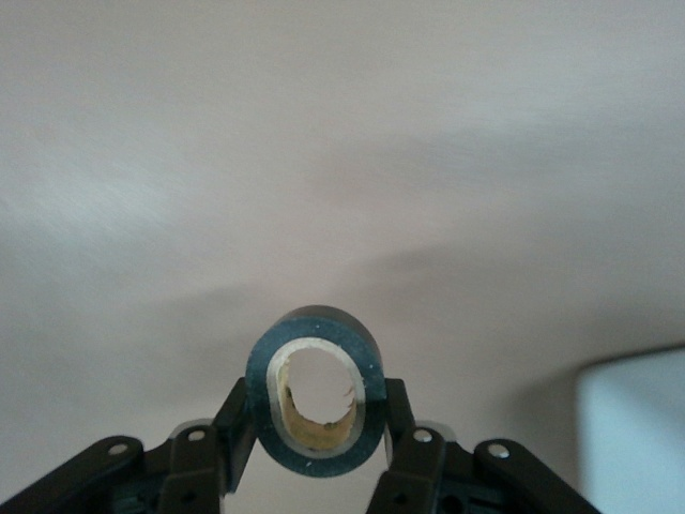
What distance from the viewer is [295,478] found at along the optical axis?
26.5 centimetres

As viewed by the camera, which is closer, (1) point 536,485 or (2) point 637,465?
(1) point 536,485

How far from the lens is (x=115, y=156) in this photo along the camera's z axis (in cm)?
22.5

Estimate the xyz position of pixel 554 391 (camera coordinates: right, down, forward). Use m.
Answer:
(0.135, 0.084, 0.267)

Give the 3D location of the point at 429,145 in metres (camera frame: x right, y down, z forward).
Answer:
(0.048, -0.066, 0.236)

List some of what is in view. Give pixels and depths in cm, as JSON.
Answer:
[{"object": "bin", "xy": [632, 428], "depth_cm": 21.5}, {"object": "black tape roll", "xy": [316, 467], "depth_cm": 13.6}]

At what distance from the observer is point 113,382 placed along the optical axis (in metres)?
0.246

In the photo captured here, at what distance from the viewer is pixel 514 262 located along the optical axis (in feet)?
0.823

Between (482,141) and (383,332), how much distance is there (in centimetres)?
12.6

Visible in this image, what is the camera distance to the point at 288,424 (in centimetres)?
13.8

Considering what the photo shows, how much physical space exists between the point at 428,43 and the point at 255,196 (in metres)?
0.128

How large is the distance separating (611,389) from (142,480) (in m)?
0.239

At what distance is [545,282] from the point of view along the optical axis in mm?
254

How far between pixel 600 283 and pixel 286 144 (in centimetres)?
20.9

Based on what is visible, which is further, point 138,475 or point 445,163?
point 445,163

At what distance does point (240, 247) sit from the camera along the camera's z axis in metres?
0.238

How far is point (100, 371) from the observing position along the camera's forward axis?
0.801 feet

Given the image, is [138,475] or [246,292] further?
[246,292]
